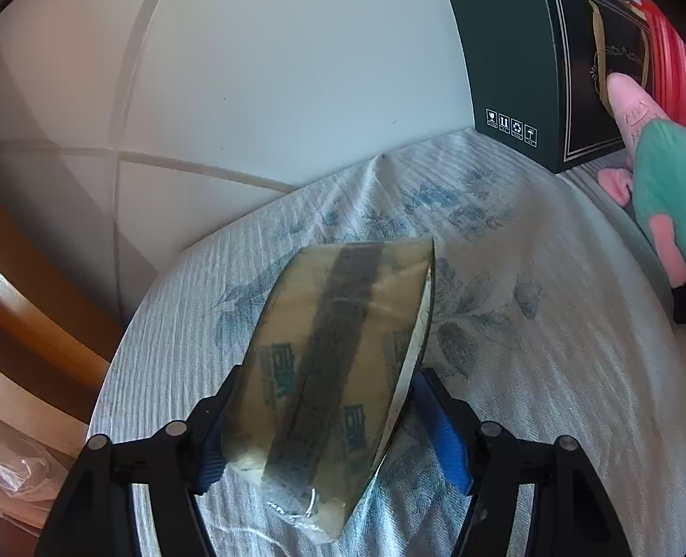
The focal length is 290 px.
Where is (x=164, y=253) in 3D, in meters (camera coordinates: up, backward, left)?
(0.032, -0.292, 0.207)

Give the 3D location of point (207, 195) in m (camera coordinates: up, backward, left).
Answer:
(0.087, -0.266, 0.137)

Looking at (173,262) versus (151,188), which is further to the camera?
(173,262)

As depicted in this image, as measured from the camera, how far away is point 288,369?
0.079 metres

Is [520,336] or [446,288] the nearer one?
[520,336]

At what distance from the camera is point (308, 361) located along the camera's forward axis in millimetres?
78

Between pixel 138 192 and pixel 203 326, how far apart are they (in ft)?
0.562

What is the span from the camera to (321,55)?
20.3cm

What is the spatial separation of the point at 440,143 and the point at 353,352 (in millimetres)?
256

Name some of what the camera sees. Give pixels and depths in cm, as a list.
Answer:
- striped bedsheet [544, 354]: 10.9 cm

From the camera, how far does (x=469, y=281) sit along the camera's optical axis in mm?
148

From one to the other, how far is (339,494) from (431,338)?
88 millimetres

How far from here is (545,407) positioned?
94 mm

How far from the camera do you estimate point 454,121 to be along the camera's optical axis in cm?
27.2

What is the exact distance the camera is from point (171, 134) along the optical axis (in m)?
0.211

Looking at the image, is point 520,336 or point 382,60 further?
point 382,60

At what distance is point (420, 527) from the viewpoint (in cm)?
8.0

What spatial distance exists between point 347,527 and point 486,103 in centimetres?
33.0
